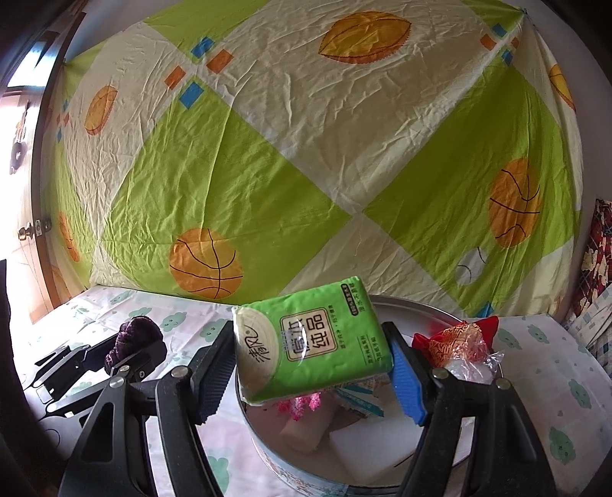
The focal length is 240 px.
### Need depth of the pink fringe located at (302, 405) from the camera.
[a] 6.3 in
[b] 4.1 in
a

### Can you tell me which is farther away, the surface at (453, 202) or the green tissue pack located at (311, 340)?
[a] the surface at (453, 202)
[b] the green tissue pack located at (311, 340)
a

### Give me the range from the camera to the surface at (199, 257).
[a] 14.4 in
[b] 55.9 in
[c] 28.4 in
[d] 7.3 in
a

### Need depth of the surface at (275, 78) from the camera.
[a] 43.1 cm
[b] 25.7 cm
b

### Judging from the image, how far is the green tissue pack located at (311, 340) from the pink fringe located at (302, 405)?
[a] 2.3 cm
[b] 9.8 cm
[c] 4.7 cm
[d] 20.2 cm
b

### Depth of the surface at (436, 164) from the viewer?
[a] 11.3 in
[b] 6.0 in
a

